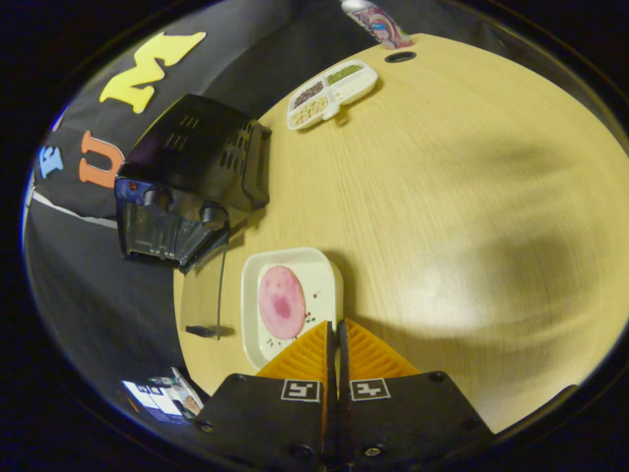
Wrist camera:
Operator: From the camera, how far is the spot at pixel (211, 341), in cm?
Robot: 33.0 centimetres
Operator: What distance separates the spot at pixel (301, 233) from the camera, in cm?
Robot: 21.6 centimetres
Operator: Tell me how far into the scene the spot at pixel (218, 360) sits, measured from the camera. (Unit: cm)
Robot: 30.2 centimetres
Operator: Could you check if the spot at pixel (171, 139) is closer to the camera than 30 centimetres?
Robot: yep
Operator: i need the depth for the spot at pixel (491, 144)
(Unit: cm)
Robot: 10.0 centimetres
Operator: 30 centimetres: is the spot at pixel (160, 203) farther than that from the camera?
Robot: nope
